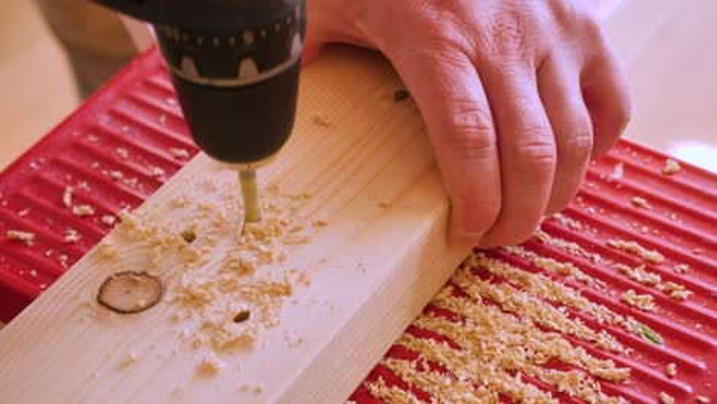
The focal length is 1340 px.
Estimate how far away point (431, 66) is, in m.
0.633
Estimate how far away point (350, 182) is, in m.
0.641
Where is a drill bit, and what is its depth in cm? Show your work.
Position in the image: (250, 196)
Edges: (247, 170), (255, 222)
Size in the image = sqrt((255 - 247)^2 + (222 - 170)^2) = 53 px
True size: about 2.3 cm
Depth = focal length * true size / size in the image = 1340 * 2.3 / 53 = 58.2 cm
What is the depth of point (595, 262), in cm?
69.5
